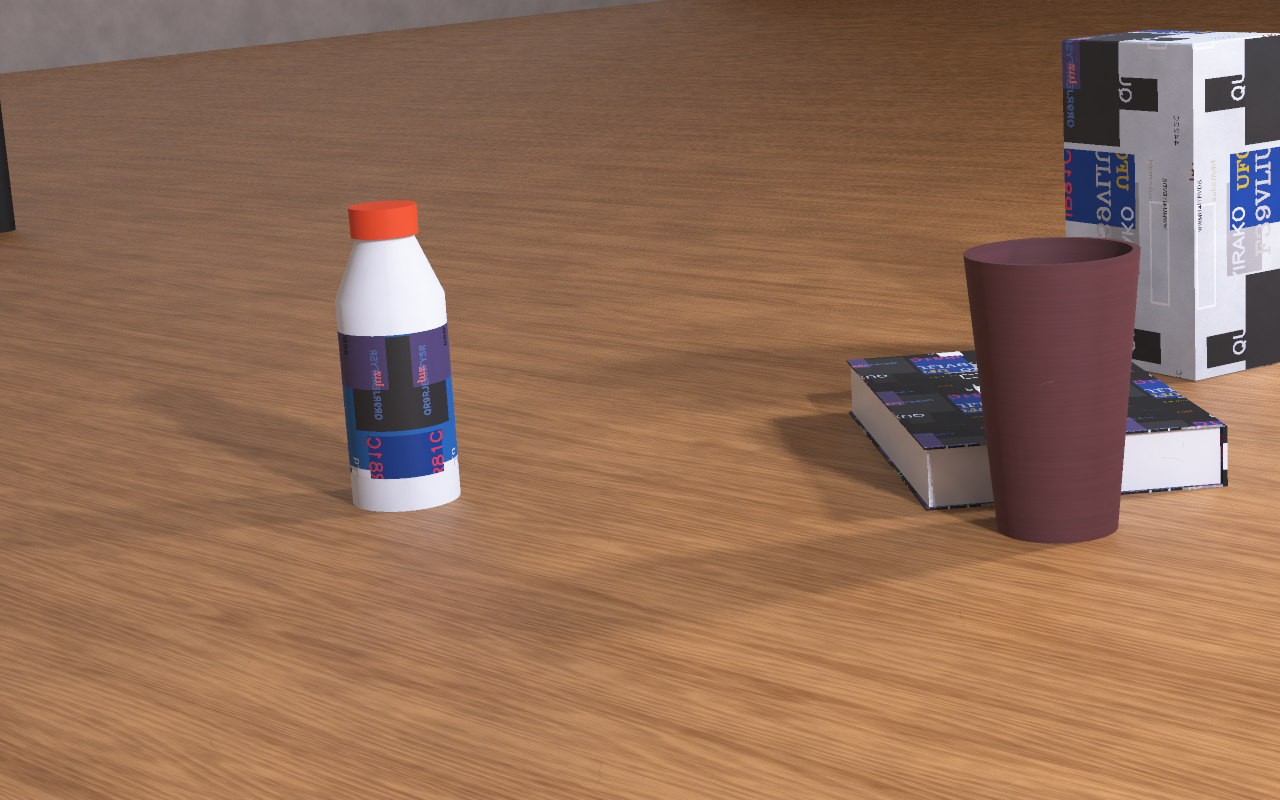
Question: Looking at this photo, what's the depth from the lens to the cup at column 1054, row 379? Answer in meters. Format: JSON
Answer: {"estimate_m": 0.89}

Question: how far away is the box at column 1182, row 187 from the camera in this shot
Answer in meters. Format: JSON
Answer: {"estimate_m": 1.16}

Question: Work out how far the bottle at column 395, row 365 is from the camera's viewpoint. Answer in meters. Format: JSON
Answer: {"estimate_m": 1.00}

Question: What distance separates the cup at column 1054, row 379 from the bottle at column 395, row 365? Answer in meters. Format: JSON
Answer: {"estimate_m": 0.29}

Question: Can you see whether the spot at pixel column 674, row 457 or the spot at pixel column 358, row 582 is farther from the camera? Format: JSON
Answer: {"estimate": "spot at pixel column 674, row 457"}

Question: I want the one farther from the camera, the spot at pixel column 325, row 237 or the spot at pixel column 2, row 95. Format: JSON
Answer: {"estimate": "spot at pixel column 2, row 95"}

